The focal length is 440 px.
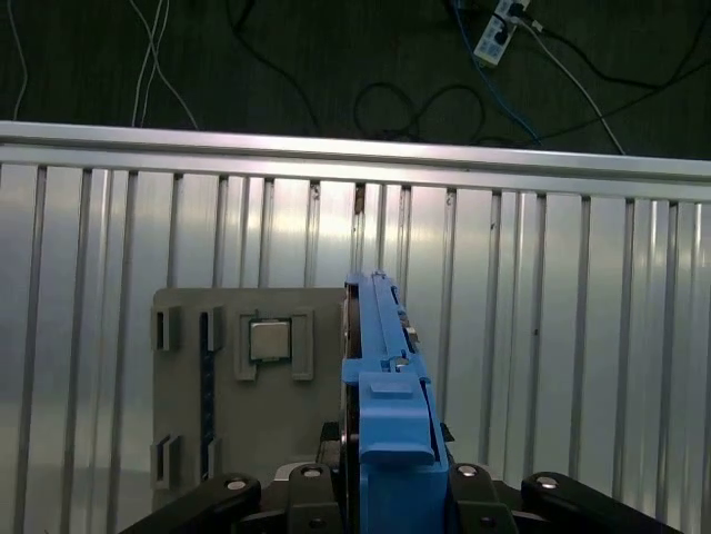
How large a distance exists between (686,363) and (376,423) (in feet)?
1.32

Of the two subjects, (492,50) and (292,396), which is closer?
(292,396)

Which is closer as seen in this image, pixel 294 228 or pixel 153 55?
pixel 294 228

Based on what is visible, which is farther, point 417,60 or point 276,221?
point 417,60

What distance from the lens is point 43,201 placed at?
0.39 metres

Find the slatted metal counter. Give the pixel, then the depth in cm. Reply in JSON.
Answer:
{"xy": [556, 334], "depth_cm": 38.6}

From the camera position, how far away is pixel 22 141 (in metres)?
0.39

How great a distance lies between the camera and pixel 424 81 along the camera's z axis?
1244mm

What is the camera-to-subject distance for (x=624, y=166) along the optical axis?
1.266 feet

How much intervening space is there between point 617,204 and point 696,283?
0.327 ft

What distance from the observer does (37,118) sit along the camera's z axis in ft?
4.09

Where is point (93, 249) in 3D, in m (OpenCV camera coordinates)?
(-0.226, -0.019, 0.382)

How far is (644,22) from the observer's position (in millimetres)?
1257

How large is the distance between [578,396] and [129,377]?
394 millimetres

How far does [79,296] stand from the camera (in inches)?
15.14

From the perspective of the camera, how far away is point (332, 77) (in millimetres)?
1244

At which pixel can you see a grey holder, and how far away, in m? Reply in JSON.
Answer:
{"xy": [289, 423], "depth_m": 0.372}

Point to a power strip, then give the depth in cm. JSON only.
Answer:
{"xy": [491, 42], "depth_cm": 122.8}

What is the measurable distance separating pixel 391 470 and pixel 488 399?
0.31m

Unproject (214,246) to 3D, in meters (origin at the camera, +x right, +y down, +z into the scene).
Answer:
(-0.121, -0.022, 0.387)

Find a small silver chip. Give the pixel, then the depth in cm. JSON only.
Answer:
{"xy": [269, 339], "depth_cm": 36.5}
